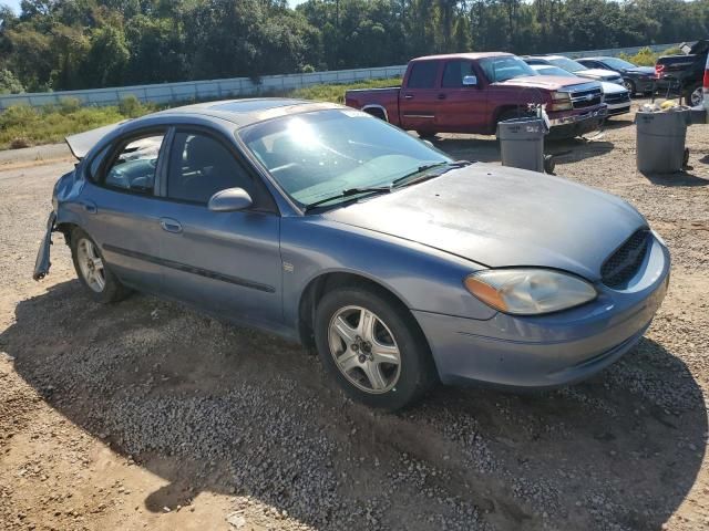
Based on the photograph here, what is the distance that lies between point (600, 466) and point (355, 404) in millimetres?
1282

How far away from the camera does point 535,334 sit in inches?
101

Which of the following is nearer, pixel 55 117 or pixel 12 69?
pixel 55 117

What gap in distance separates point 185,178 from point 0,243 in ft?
16.2

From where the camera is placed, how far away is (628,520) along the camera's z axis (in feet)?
7.66

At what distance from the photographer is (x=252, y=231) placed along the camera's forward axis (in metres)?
3.41

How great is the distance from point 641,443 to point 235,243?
2.40 meters

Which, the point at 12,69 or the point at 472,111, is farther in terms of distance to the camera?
the point at 12,69

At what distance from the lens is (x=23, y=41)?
6256 cm

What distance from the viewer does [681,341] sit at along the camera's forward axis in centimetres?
356

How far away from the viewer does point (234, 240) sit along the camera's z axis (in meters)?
3.50

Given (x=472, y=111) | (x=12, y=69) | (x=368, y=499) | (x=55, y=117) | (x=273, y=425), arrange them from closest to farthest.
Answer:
1. (x=368, y=499)
2. (x=273, y=425)
3. (x=472, y=111)
4. (x=55, y=117)
5. (x=12, y=69)

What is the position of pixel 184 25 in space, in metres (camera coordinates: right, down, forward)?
(-19.08, -26.91, 65.56)

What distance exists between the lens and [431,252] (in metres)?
2.76

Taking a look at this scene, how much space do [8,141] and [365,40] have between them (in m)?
61.2

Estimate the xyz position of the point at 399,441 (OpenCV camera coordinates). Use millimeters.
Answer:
(225, 886, 2932)

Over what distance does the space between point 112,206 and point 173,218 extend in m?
0.82

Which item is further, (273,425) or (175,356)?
(175,356)

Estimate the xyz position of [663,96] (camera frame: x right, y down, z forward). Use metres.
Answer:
(9.11, -4.99, 17.27)

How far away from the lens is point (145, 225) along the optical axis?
407 cm

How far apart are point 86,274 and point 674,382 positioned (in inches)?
178

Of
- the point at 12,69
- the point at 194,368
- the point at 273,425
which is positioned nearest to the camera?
the point at 273,425

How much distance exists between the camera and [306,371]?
12.1 ft
